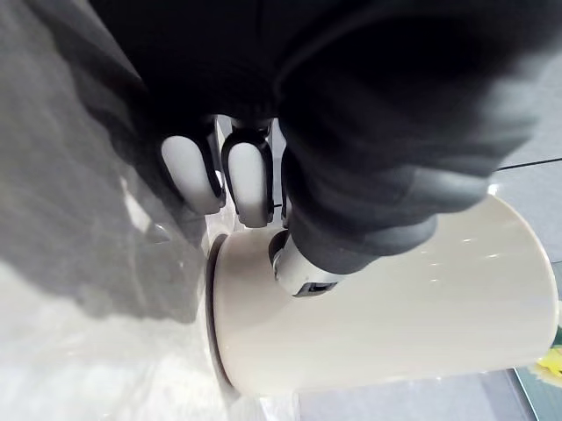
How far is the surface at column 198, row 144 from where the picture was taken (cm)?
8.8 cm
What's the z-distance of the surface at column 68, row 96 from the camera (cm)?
6.3 cm
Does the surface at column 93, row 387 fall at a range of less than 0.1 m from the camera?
yes
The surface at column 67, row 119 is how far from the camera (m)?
0.061 m
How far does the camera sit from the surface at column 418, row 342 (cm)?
11.5 cm
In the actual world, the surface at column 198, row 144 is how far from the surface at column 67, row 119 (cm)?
3.4 cm
